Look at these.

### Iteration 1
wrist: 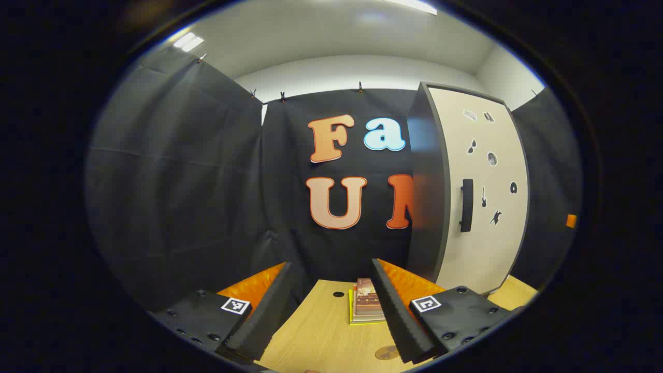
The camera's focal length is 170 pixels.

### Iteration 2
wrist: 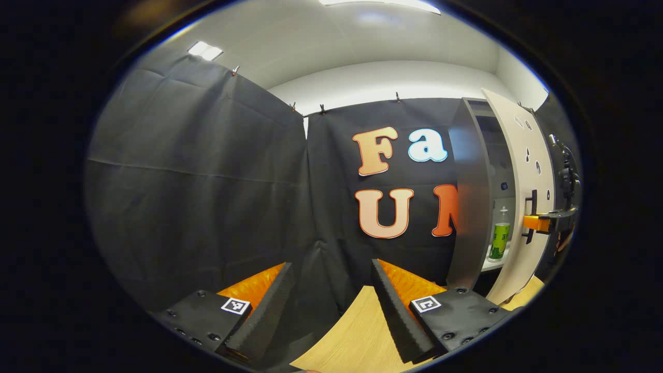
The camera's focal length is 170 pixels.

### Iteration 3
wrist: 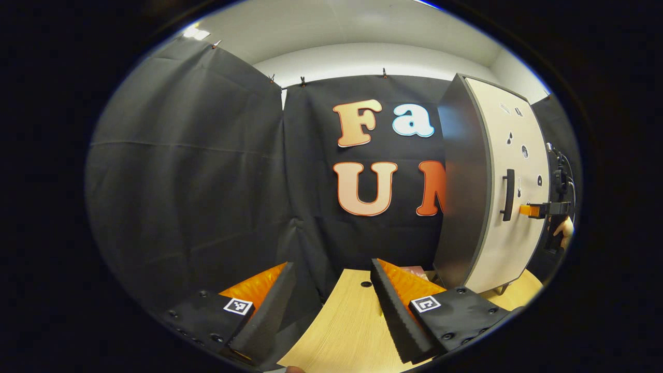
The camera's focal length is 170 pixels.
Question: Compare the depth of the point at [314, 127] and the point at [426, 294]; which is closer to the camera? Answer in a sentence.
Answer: The point at [426, 294] is in front.

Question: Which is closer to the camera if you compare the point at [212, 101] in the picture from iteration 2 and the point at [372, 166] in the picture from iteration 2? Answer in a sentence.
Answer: Pretty sure it's the point at [212, 101] in the picture from iteration 2.

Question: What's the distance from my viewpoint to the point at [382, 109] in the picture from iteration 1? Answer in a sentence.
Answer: It's about 88.1 cm away.

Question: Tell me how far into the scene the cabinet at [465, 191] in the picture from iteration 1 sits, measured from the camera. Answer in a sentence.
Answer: It's 30.0 cm away.

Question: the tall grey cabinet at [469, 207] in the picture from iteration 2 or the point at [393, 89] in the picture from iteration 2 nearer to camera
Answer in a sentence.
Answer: The nearer one is the tall grey cabinet at [469, 207] in the picture from iteration 2.

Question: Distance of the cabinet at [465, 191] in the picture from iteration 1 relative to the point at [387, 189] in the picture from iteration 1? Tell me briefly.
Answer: Roughly 52.1 cm.

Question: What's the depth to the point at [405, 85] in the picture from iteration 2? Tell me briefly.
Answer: Close to 126.1 cm.

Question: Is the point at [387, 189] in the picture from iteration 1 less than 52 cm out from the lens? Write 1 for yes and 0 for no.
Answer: 0

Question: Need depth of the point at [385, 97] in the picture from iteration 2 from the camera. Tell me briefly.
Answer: Roughly 97.4 cm from the viewpoint.

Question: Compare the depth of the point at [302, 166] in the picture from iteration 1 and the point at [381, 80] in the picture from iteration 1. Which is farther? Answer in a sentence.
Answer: The farther one is the point at [381, 80] in the picture from iteration 1.

